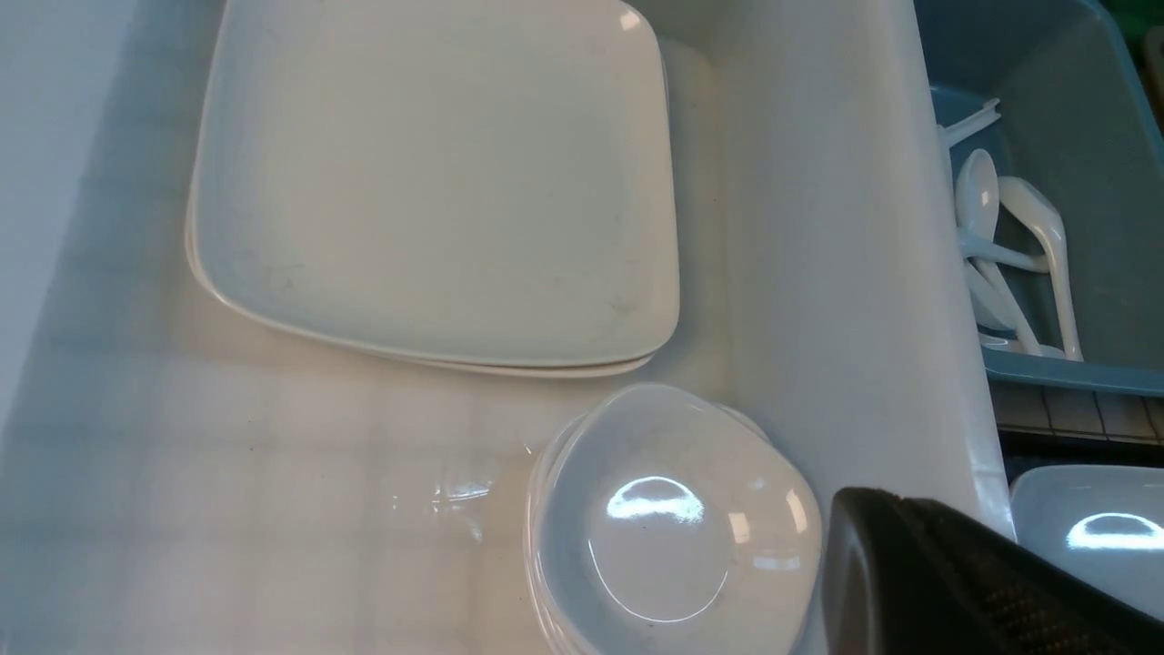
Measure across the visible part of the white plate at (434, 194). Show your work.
Real size ≈ 24.5 cm
Edge pixels: (192, 183), (671, 183)
Size in pixels = 671 − 192 = 479 px
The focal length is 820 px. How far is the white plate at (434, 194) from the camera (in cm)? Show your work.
Depth = focal length × real size / size in pixels = 820 × 24.5 / 479 = 41.9 cm
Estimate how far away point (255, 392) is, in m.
0.37
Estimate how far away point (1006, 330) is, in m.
0.53
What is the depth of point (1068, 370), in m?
0.43
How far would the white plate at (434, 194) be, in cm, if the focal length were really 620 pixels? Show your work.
Depth = focal length × real size / size in pixels = 620 × 24.5 / 479 = 31.7 cm
